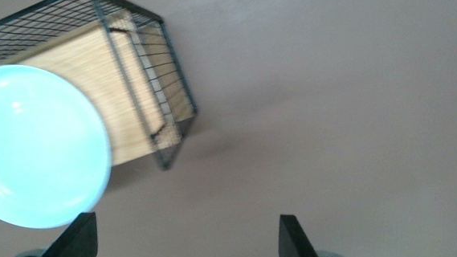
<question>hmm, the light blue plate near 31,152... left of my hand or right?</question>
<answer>The light blue plate near 31,152? left.</answer>
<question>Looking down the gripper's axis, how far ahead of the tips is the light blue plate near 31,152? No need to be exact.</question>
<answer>19 cm ahead.</answer>
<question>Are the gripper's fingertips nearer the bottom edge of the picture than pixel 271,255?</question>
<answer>No.</answer>
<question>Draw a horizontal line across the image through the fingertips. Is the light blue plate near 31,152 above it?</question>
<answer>Yes.</answer>
